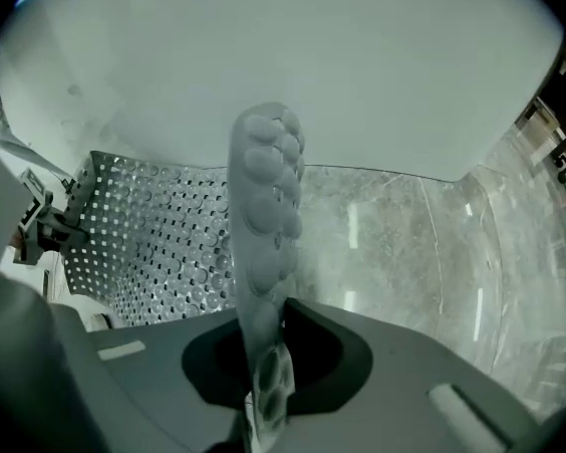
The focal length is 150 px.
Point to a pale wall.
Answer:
(294, 62)

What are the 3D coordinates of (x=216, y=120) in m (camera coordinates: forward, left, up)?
(0.167, 0.088, 0.141)

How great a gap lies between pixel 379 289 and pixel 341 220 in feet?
0.312

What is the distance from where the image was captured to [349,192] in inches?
7.51

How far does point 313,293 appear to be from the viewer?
16.3 cm

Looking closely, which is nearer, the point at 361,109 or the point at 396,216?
the point at 361,109

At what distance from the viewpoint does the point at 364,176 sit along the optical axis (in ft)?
0.646

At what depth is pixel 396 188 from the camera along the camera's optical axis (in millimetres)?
187

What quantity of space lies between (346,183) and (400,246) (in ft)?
0.363

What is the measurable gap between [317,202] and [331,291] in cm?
11.1

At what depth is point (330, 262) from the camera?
6.64 inches

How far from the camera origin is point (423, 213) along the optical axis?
169 mm

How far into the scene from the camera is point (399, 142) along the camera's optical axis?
14.7cm

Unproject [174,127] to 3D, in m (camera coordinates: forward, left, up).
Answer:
(0.177, 0.166, 0.152)

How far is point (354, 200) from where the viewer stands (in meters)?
0.186

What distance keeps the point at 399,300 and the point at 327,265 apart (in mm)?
102
